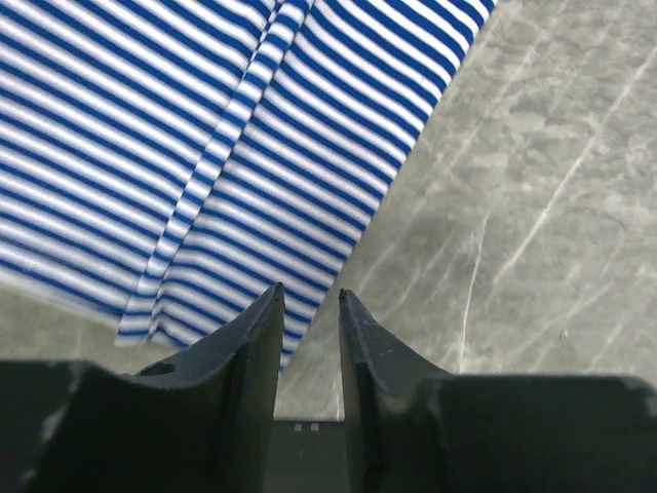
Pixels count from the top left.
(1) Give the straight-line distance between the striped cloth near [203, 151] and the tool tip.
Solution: I estimate 9.1 cm.
